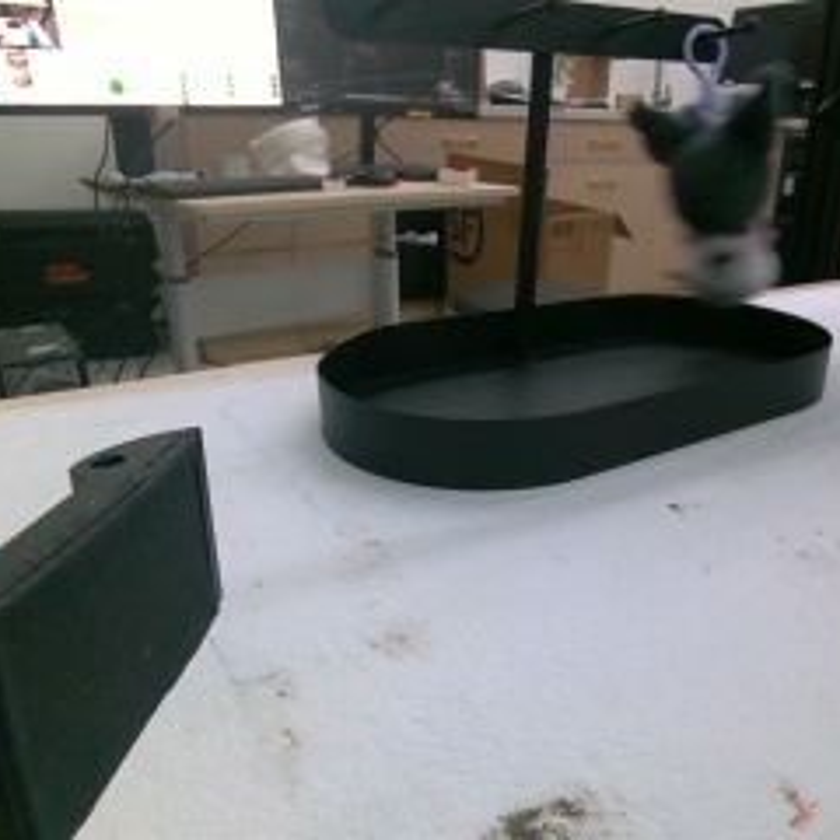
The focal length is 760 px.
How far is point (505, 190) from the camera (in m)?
1.773
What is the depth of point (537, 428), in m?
0.299
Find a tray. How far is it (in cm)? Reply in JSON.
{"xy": [502, 400], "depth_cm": 40.1}
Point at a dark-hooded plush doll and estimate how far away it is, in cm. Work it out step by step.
Location: (708, 141)
Edges: (713, 102), (770, 286)
Apparent size = sqrt((770 - 713)^2 + (286 - 102)^2) = 193 px
Real size: about 11.2 cm
Distance from the camera = focal length * real size / apparent size = 760 * 11.2 / 193 = 44.1 cm
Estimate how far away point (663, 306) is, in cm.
50.9
